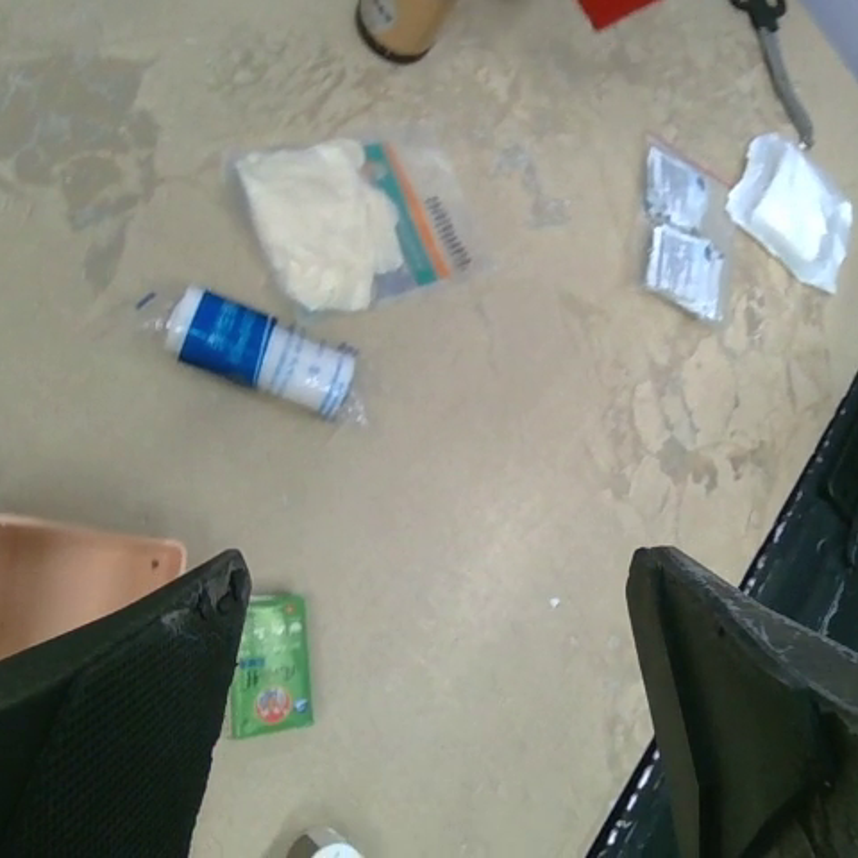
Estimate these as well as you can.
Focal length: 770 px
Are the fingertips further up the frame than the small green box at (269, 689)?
yes
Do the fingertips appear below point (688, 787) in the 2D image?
no
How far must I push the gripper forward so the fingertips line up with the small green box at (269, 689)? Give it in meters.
about 0.058 meters
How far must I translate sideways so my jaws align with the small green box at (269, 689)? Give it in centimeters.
left by 8.7 centimeters
